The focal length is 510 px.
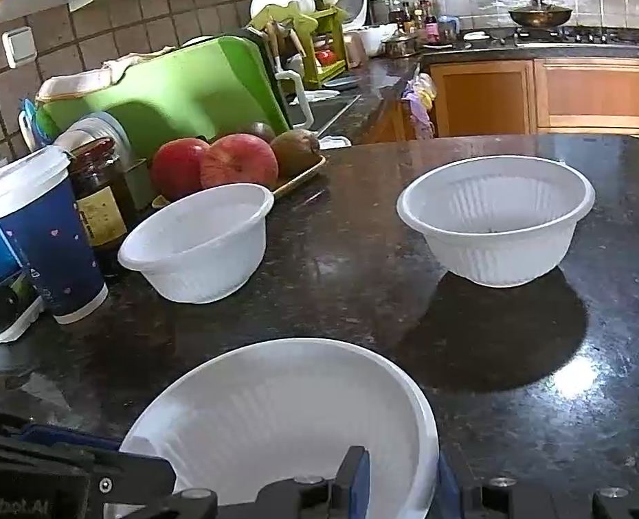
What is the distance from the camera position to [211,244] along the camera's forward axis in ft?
1.159

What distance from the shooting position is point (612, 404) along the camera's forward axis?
0.223 m

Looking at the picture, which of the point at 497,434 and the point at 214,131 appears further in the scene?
the point at 214,131

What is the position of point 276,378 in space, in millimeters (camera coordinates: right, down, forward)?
(-19, 49, 212)

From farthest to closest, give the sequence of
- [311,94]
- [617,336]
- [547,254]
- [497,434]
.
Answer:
[311,94]
[547,254]
[617,336]
[497,434]

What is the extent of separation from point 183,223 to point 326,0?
1.961 meters

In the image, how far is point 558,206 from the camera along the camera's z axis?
34.4 centimetres

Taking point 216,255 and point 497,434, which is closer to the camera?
point 497,434

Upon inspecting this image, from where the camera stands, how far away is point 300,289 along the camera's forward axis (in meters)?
0.393

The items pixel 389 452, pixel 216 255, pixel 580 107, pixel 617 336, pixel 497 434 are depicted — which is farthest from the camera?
pixel 580 107

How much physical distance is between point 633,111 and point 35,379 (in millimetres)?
2665

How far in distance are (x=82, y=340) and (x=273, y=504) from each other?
38.9cm

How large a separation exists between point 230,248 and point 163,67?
1.409ft

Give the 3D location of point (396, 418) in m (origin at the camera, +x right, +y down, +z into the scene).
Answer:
(0.026, 0.055, 0.171)

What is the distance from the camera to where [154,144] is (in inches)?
30.80

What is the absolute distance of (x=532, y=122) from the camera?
2387 mm

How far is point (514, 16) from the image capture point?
242.9 centimetres

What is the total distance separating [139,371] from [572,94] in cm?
249.8

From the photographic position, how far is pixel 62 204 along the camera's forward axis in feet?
1.367

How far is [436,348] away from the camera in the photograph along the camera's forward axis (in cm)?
29.7

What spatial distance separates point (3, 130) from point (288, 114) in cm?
70.5

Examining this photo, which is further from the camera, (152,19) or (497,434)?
(152,19)

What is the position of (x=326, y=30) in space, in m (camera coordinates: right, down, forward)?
(-0.004, -1.027, 2.143)
